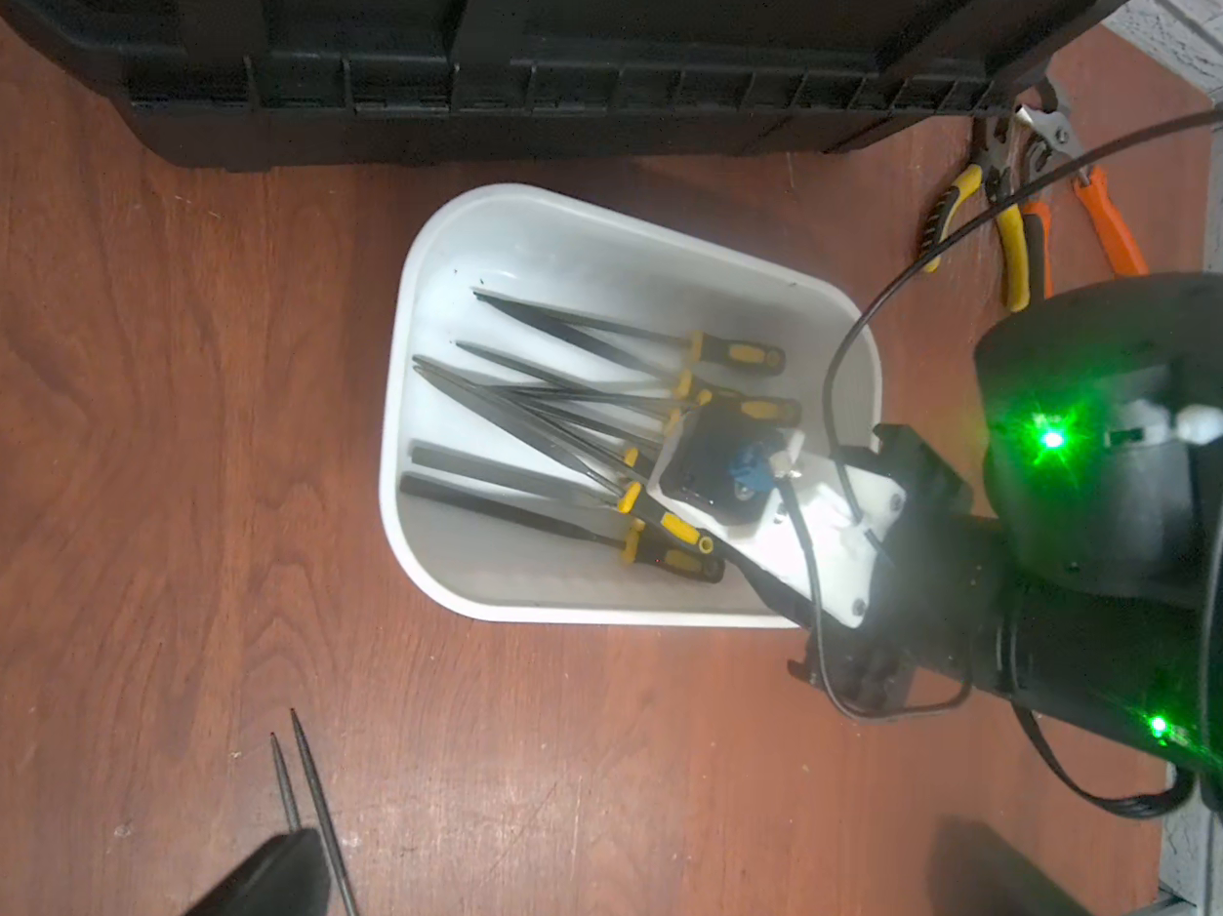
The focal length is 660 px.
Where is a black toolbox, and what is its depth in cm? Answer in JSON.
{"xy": [293, 19], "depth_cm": 18.2}
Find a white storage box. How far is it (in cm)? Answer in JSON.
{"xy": [527, 243], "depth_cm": 30.5}
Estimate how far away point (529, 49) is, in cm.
21.4
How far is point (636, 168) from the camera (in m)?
0.359
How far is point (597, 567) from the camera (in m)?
0.337
